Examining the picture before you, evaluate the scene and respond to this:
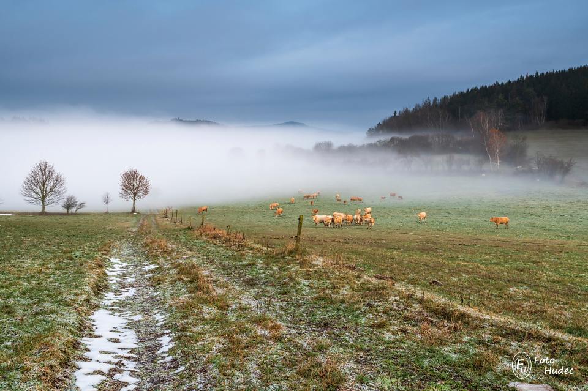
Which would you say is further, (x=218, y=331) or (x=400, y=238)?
(x=400, y=238)

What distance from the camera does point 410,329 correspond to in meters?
11.0

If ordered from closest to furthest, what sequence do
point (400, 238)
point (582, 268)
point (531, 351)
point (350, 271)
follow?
1. point (531, 351)
2. point (350, 271)
3. point (582, 268)
4. point (400, 238)

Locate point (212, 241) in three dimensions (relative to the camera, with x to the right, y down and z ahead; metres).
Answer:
(-7.18, 4.04, 28.34)

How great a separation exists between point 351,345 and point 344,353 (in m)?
0.68

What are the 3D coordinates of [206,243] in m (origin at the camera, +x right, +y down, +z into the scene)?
(-7.61, 4.16, 28.11)

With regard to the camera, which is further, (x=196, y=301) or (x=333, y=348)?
(x=196, y=301)

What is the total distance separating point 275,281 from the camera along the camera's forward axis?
56.2ft

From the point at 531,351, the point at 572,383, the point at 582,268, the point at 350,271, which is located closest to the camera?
the point at 572,383

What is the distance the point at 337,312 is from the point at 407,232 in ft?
104

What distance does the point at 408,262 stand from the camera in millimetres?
22828

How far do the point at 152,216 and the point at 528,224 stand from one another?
7110 centimetres

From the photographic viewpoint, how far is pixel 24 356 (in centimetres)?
824

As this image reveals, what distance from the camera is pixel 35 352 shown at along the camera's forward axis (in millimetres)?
8547

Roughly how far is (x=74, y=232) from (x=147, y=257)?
1753 centimetres

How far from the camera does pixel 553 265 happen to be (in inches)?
901

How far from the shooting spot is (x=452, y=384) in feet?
25.2

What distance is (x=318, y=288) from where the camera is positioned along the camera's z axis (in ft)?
51.0

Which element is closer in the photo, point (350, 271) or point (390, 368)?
point (390, 368)

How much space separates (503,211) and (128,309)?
221 feet

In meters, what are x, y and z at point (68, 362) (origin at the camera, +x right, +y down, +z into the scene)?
(-6.05, 4.49, 8.66)

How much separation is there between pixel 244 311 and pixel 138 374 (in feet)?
15.5

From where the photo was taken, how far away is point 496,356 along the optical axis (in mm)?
8805
